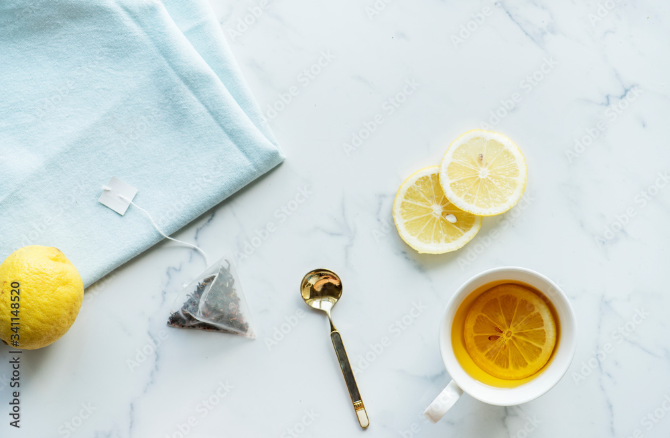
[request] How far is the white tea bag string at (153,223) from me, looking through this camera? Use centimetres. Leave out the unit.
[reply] 39.7
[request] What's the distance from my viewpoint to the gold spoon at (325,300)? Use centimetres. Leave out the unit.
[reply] 40.1
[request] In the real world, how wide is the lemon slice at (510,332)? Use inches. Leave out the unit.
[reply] 2.3
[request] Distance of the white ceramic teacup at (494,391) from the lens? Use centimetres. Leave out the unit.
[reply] 35.2
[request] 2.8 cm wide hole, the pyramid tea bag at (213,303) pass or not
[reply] No.
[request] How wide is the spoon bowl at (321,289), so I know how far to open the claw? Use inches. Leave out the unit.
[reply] 1.1
